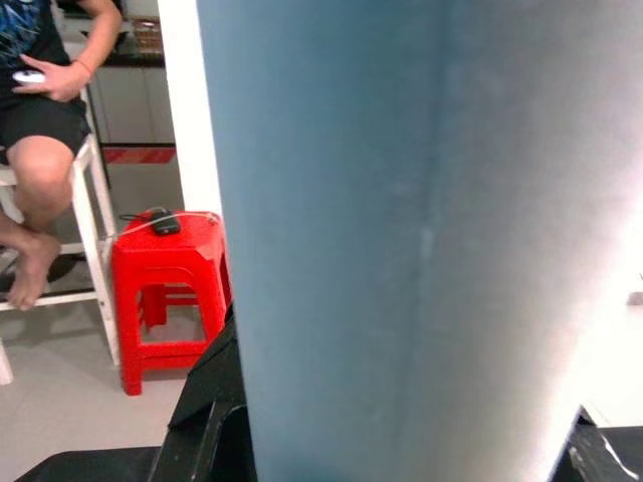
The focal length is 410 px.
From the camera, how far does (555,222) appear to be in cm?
5.0

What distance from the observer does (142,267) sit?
101.3 cm

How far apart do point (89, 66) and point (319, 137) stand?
1.171 metres

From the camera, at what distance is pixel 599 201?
0.164 ft

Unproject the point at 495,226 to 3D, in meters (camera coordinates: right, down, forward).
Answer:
(0.021, -0.001, 0.049)

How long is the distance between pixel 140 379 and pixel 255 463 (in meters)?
1.218

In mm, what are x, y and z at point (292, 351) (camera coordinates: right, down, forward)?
(-4, 17, 60)

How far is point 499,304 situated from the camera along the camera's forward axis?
5.2 centimetres

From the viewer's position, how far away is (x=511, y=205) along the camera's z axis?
0.160 ft

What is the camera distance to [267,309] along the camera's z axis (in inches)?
2.39

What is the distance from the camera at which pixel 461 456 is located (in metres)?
0.062

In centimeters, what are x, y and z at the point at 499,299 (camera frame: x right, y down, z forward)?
(2.3, 0.8, 5.2)

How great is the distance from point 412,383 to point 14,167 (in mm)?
1102

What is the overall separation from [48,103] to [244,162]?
1155mm

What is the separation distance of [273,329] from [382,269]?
0.064ft

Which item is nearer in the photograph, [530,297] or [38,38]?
[530,297]

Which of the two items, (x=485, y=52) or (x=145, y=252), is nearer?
(x=485, y=52)

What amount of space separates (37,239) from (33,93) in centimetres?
35.4

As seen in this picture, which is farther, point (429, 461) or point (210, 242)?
point (210, 242)

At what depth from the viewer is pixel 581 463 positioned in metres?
0.064

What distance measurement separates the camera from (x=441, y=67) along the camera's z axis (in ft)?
0.144
